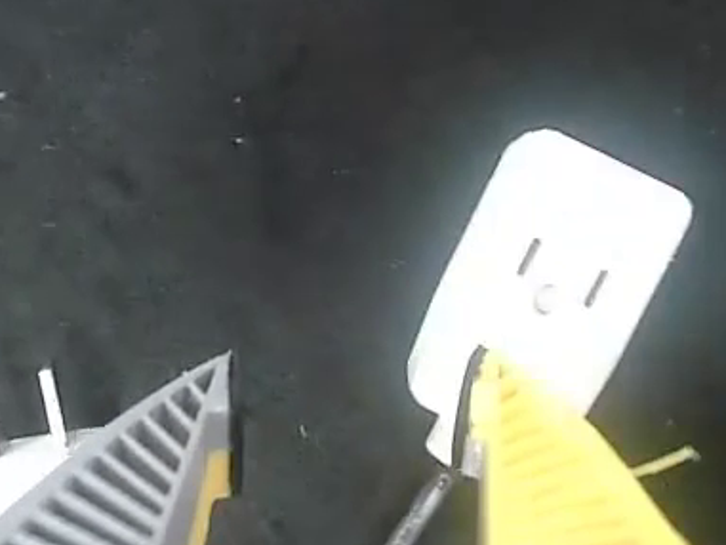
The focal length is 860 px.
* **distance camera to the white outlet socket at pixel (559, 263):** 16.0 cm
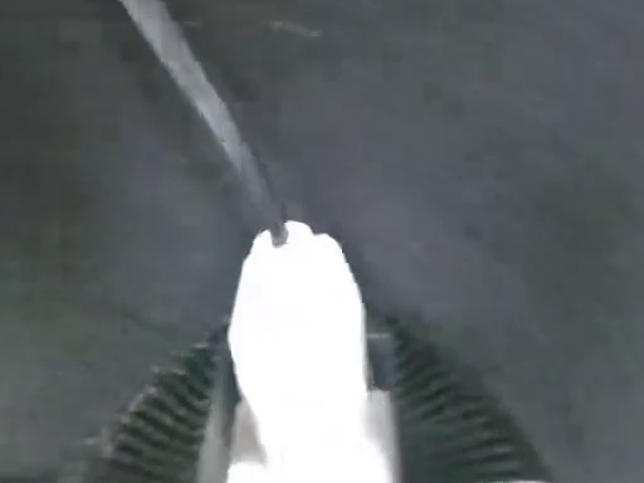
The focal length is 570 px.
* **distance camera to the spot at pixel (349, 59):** 10.3 cm
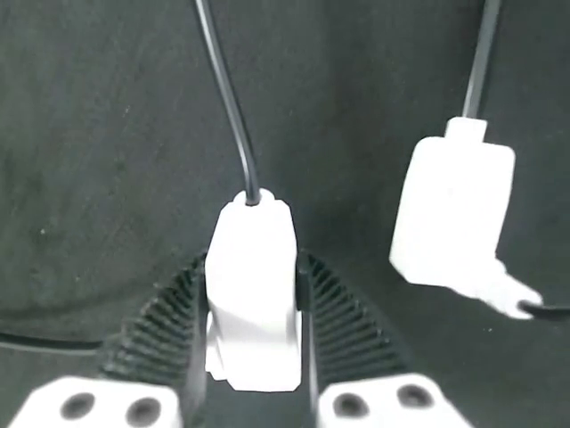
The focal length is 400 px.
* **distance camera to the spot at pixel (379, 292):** 15.8 cm
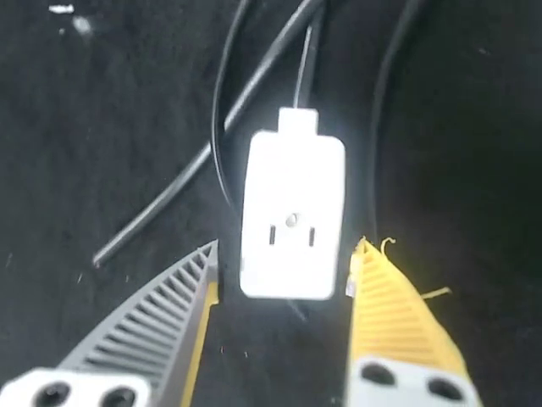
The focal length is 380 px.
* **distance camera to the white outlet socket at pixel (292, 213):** 11.0 cm
